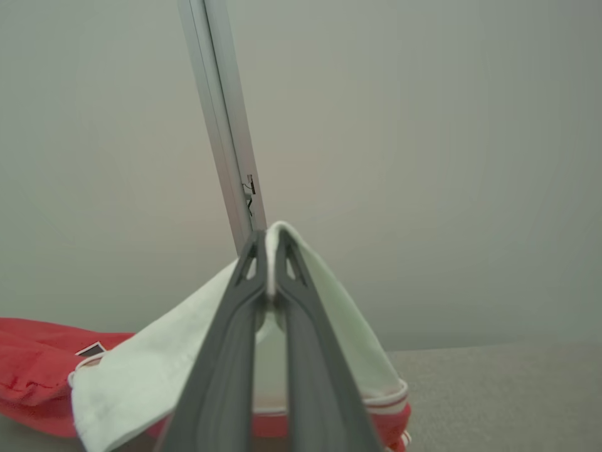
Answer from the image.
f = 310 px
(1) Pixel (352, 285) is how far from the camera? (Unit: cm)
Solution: 57.0 centimetres.
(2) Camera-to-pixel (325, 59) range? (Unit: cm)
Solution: 42.7 centimetres.
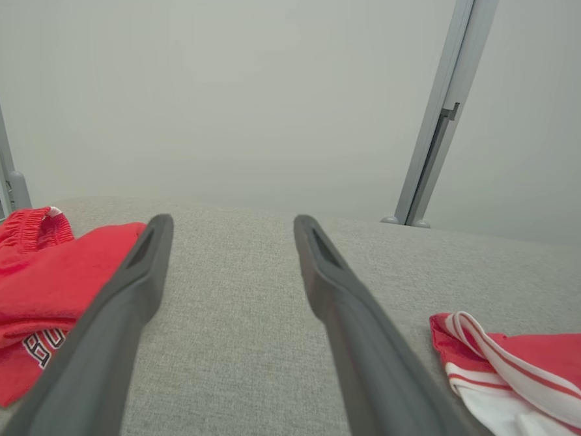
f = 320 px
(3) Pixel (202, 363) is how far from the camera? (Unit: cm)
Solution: 22.1 centimetres.
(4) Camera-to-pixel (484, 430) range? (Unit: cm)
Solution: 20.5 centimetres.
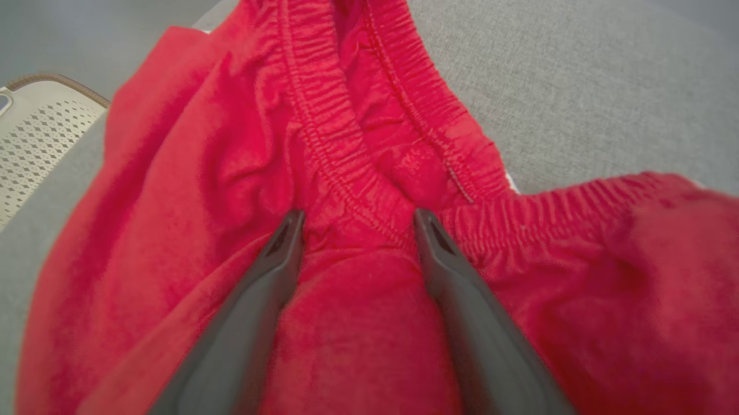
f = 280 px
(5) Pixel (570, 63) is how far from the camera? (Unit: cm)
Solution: 11.9 centimetres.
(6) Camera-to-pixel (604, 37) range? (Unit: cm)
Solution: 12.5 centimetres.
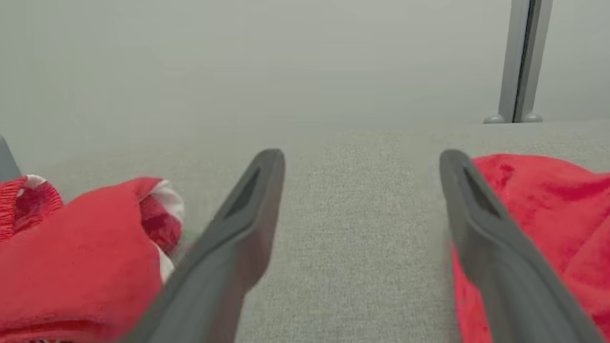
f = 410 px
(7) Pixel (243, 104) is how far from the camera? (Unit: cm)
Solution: 77.0 centimetres.
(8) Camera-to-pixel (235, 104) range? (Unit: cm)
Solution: 77.2 centimetres.
